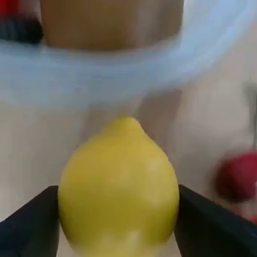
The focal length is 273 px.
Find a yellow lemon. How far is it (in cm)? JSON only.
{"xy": [118, 201], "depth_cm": 8.0}
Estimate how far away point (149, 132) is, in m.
0.122
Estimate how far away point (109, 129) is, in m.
0.096
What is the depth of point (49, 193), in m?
0.098
